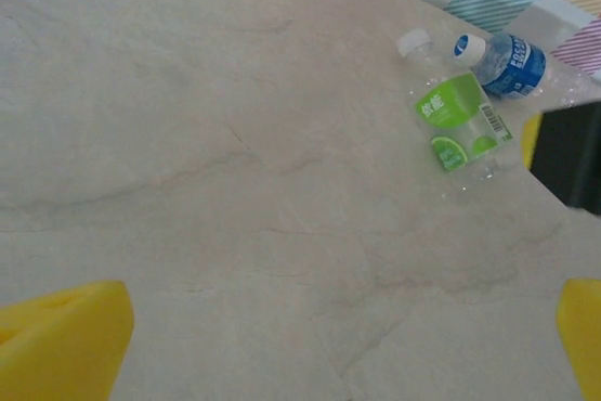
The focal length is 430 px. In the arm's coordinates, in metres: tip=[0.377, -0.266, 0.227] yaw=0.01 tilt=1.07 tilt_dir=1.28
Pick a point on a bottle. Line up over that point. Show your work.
Bottle: pixel (453, 108)
Spot straight below the gripper: (178, 360)
Gap right in the image ~ 0.188 m
Gap up in the image ~ 0.199 m
Image right, in the arm's axes = (cos(yaw), sin(yaw)) = (cos(0.01), sin(0.01)) = (1.000, 0.010)
Image up, in the arm's axes = (-sin(yaw), cos(yaw)) = (-0.010, 1.000)
Move = gap right * image right + gap up * image up = 0.188 * (1.000, 0.010) + 0.199 * (-0.010, 1.000) = (0.186, 0.201) m
Goal = tip + move = (0.377, -0.266) + (0.186, 0.201) = (0.563, -0.065) m
Distance to move = sqrt(0.186**2 + 0.201**2) = 0.274 m
Lined up already (within 0.02 m)? 0.274 >= 0.02, so no
